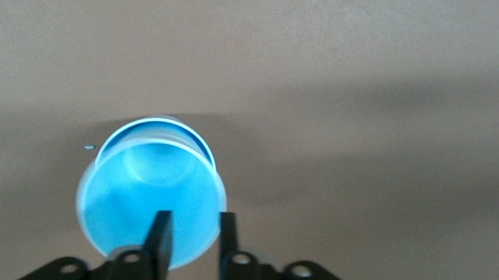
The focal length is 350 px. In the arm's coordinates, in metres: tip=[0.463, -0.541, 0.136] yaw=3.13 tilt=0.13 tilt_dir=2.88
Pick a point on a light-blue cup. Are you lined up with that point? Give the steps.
Light-blue cup: pixel (154, 166)
Where the gripper would land: (185, 170)
Offset right in the picture ≈ -0.024 m
Offset up in the picture ≈ 0.003 m
Picture right, in the arm's axes = (cos(yaw), sin(yaw)) = (cos(3.13), sin(3.13)) = (-1.000, 0.012)
Picture up, in the arm's axes = (-sin(yaw), cos(yaw)) = (-0.012, -1.000)
Move = offset right × picture right + offset up × picture up = -0.024 × (-1.000, 0.012) + 0.003 × (-0.012, -1.000) = (0.024, -0.003) m
New position = tip + move = (0.463, -0.541) + (0.024, -0.003) = (0.487, -0.544) m
Length of the move = √(0.024² + (-0.003)²) = 0.024 m
Lined up (within 0.02 m)? 0.024 ≥ 0.02, so no
